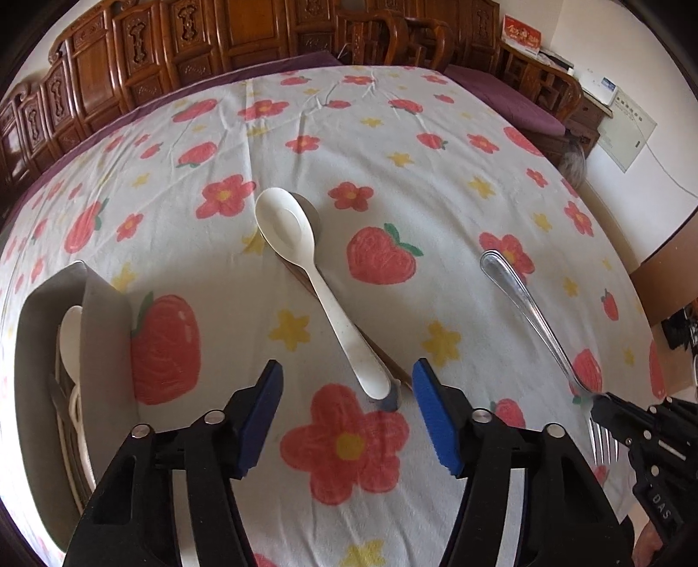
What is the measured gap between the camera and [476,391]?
144 millimetres

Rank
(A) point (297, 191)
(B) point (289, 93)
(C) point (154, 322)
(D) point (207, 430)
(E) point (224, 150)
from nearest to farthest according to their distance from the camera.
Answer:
1. (D) point (207, 430)
2. (C) point (154, 322)
3. (A) point (297, 191)
4. (E) point (224, 150)
5. (B) point (289, 93)

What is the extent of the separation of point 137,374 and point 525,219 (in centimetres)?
34.9

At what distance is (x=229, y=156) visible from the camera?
0.229 meters

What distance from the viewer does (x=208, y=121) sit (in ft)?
0.888

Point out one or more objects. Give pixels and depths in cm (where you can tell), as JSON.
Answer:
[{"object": "fork", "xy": [528, 314], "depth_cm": 16.7}, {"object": "metal tray", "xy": [44, 394]}, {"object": "white plastic spoon", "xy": [314, 284], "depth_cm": 16.5}, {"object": "white cloth", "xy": [393, 144], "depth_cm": 24.5}]

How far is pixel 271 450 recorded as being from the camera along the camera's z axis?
4.94 inches

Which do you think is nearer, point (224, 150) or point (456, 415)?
point (456, 415)

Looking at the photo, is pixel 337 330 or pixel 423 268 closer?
pixel 337 330

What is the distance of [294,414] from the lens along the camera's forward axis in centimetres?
13.5

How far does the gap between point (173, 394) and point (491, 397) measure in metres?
0.198

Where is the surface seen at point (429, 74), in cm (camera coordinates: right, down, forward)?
(16.6, -45.8, 39.2)

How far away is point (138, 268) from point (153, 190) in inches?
4.02

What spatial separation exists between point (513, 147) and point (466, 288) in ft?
0.880

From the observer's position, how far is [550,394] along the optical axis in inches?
5.56

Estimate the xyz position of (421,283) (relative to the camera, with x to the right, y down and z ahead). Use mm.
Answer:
(48, -9, 174)

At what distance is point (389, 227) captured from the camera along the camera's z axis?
19.3cm

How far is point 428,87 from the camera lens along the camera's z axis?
1.139ft
